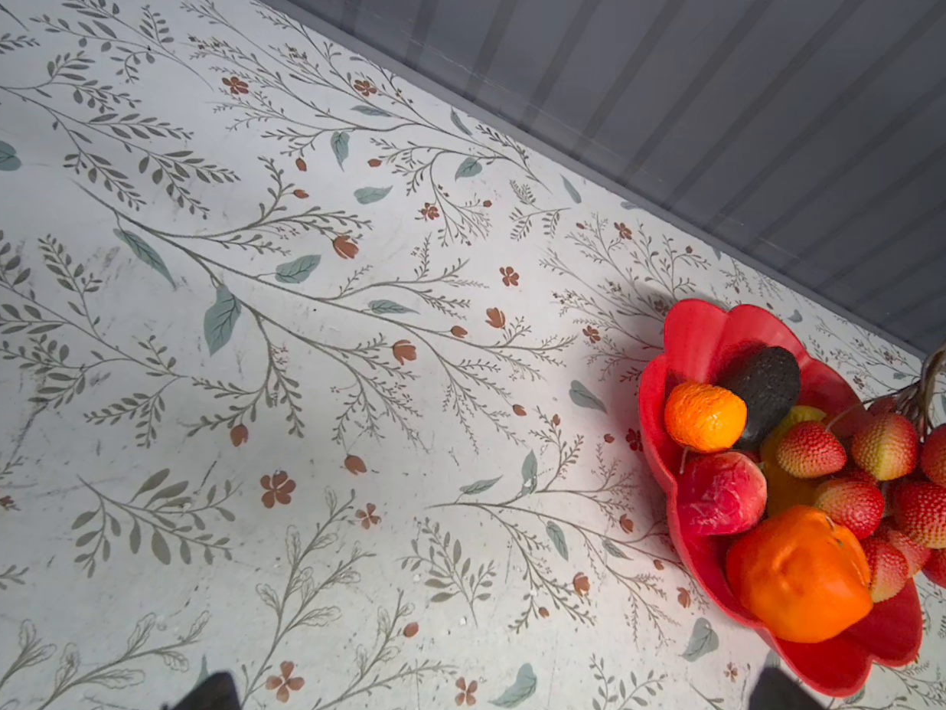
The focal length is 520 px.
Q: Is the larger orange at <704, 409> narrow enough for a 3 cm grip? Write 1 for yes and 0 for no.
A: 0
Q: Using the wrist camera's axes, express the position of the dark oval avocado at <765, 380> relative to the red flower-shaped fruit bowl at <715, 338> as left/right, up/down and forward/back distances.
A: 3.0 cm right; 3.0 cm down; 1.8 cm back
Q: Which way should someone move the larger orange at <704, 409> so it appears centred left-to-right in the photo, with the camera unchanged?
A: Left
